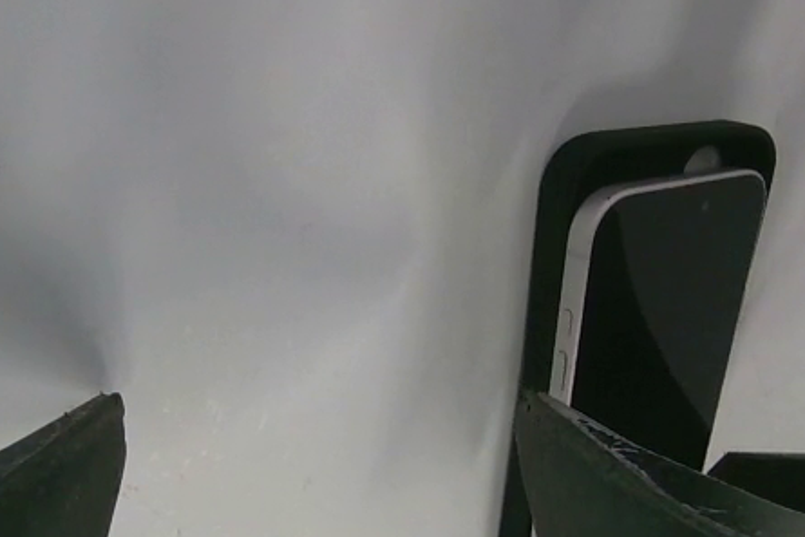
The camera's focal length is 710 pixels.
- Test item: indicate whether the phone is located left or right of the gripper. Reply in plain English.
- Right, I think.
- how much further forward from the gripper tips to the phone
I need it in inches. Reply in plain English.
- 2.3 inches or so.
